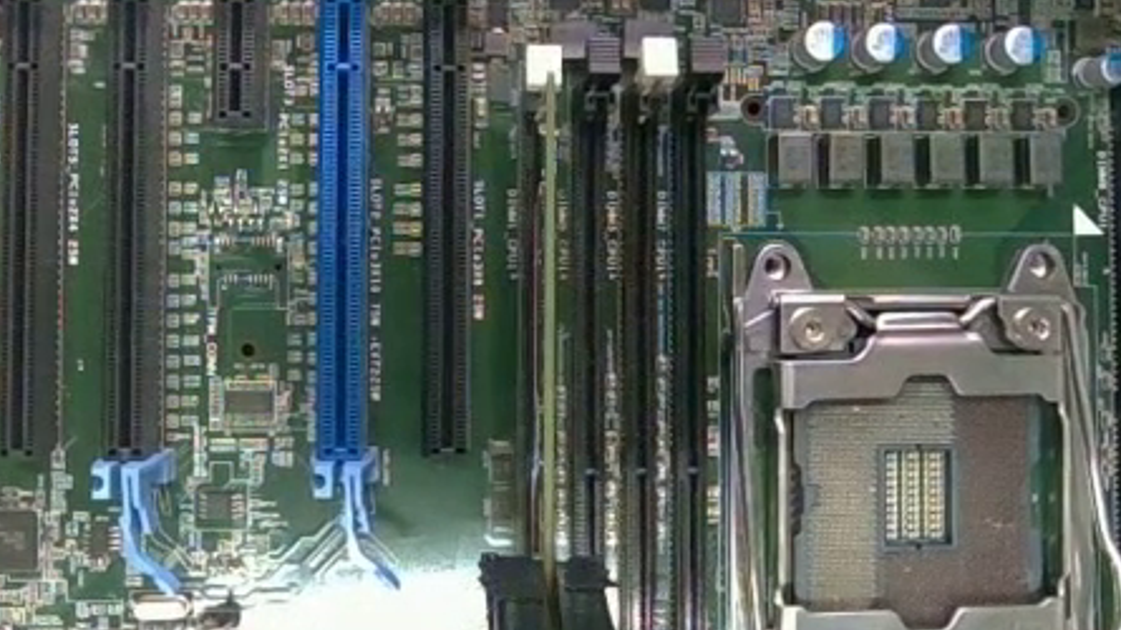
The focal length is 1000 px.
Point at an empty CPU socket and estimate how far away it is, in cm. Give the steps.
Location: (920, 492)
Opposite edges: (773, 480), (1095, 444)
Apparent span = √((1095 − 773)² + (480 − 444)²) = 324 px
True span ≈ 7.0 cm
Distance = focal length × true span / apparent span = 1000 × 7.0 / 324 = 21.6 cm
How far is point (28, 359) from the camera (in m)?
0.197
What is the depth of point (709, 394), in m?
0.205
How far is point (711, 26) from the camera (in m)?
0.210
